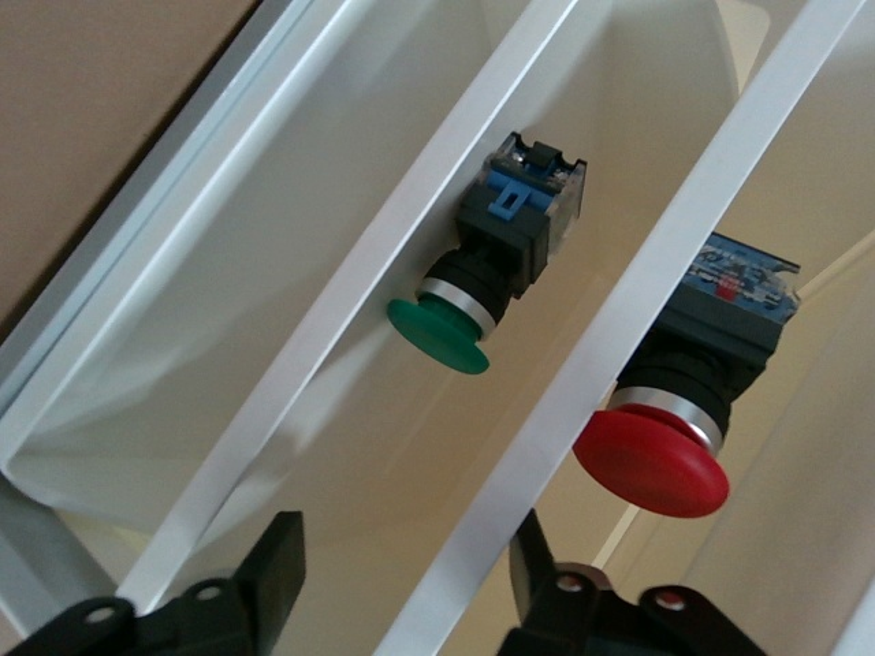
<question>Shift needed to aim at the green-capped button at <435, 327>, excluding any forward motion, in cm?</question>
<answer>Move 0.8 centimetres to the right and 6.4 centimetres up.</answer>
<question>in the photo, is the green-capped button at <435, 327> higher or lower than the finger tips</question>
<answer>In the photo, the green-capped button at <435, 327> appears higher than the finger tips.</answer>
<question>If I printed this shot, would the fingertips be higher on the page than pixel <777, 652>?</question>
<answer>Yes.</answer>
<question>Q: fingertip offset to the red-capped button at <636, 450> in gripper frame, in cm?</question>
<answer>5.6 centimetres to the right, 3.9 centimetres up and 3.8 centimetres back in the hand's frame.</answer>
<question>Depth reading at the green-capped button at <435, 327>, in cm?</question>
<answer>The green-capped button at <435, 327> sits about 16.4 centimetres away.</answer>
